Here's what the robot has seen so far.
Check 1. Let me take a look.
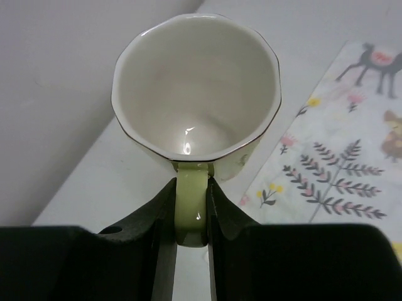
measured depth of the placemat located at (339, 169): 28.4 centimeters
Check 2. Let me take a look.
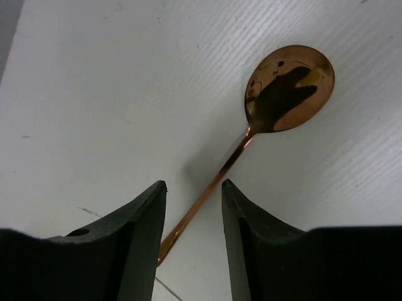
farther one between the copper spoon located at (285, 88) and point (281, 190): point (281, 190)
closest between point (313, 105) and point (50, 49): point (313, 105)
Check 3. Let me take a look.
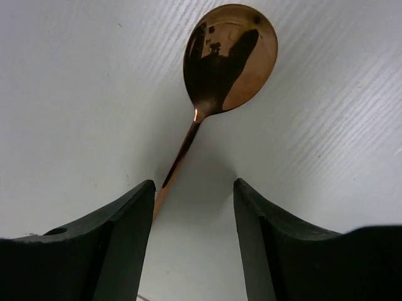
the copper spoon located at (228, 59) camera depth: 11.4 centimeters
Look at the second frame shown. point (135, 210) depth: 9.5 centimeters
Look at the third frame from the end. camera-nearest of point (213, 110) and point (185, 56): point (185, 56)
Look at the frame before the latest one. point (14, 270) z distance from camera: 3.5 centimeters
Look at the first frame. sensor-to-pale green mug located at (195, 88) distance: 16.4 centimeters
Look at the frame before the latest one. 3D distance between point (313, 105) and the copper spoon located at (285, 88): 1.7 centimeters
